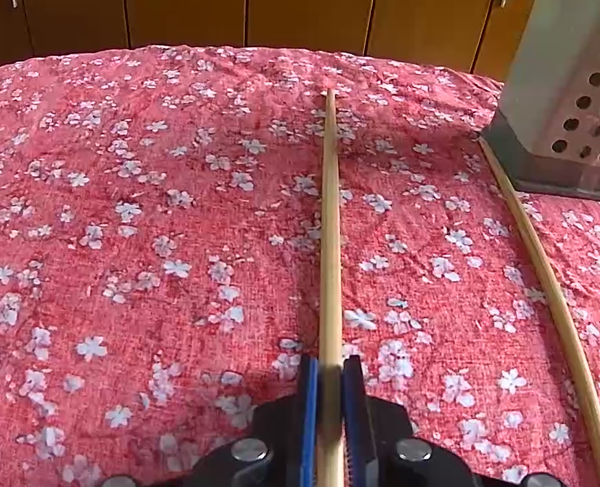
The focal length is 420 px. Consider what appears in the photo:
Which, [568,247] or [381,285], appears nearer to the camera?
[381,285]

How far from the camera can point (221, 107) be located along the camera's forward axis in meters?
0.23

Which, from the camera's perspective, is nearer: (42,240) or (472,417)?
(472,417)

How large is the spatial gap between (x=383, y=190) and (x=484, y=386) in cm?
9.8

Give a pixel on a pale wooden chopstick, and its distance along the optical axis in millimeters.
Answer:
(330, 231), 161 millimeters

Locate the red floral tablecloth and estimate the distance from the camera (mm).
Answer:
(89, 266), 148 mm

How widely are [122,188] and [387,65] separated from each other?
206mm

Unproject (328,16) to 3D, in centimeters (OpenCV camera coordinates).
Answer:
(7.4, -68.6, 114.0)

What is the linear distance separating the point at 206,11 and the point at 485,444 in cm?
129.5

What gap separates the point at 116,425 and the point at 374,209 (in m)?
0.13

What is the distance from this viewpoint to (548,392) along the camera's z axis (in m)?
0.12

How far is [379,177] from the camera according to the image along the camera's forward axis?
0.639 feet

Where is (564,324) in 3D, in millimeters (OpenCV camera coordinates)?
(103, 31, 140)

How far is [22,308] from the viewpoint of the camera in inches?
5.21

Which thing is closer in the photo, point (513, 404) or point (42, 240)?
point (513, 404)

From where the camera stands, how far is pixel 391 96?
0.817 ft

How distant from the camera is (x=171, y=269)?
150 millimetres

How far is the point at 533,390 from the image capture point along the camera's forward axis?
124mm

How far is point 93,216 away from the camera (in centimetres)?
16.6
